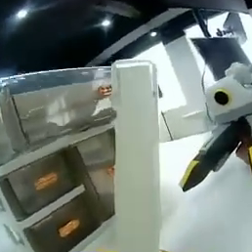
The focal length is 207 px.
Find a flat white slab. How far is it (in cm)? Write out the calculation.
Location: (137, 200)
Endpoints: (115, 214), (160, 213)
Span in pixels = sqrt((160 - 115)**2 + (214 - 213)**2) = 45 px
Actual span ~ 1.6 cm
Depth = focal length * actual span / span in pixels = 207 * 1.6 / 45 = 7.4 cm
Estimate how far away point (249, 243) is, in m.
0.155
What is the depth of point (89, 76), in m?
0.197
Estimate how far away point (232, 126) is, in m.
0.295
